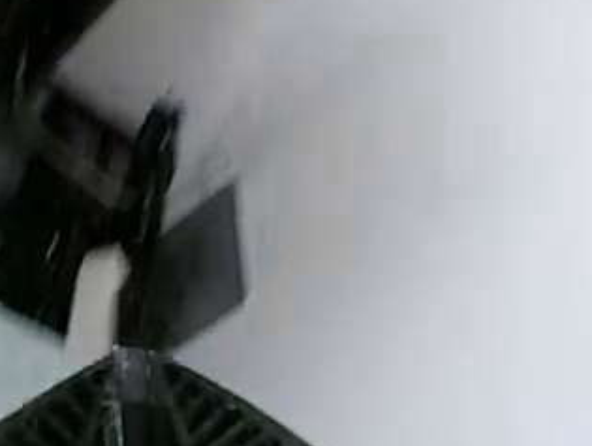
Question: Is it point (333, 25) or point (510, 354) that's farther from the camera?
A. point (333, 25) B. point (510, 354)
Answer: A. point (333, 25)

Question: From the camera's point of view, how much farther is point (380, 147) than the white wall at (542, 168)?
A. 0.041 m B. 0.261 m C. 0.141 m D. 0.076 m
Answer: C. 0.141 m

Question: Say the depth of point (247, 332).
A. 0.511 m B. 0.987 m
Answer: B. 0.987 m

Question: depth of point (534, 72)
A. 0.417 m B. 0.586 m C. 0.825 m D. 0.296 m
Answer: C. 0.825 m

